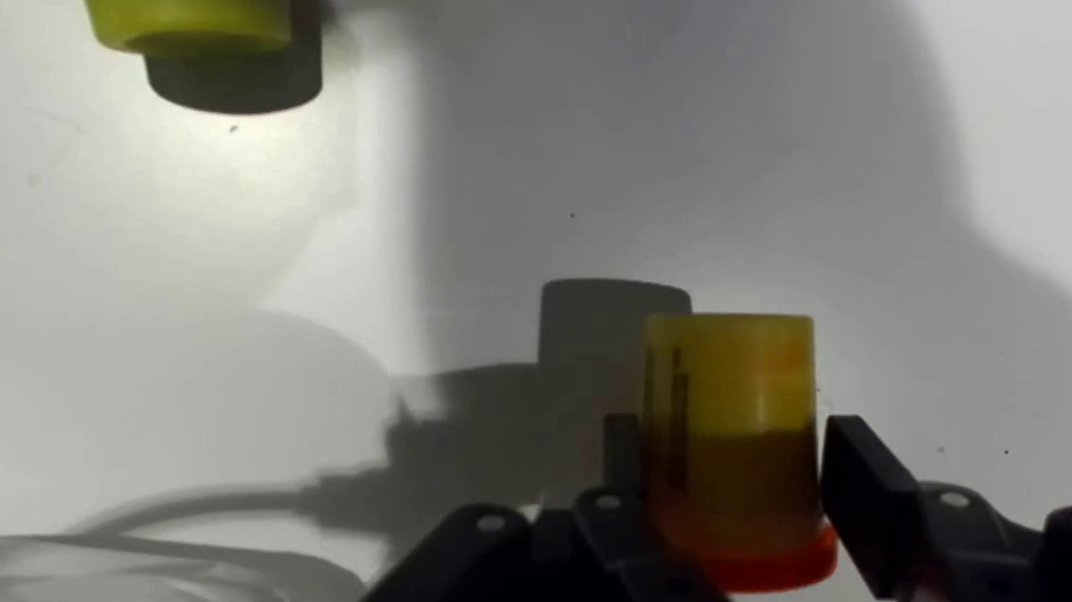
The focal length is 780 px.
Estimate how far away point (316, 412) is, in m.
0.20
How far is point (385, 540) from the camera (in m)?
0.20
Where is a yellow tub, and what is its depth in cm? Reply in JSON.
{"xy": [729, 384], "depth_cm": 16.0}
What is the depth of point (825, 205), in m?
0.22
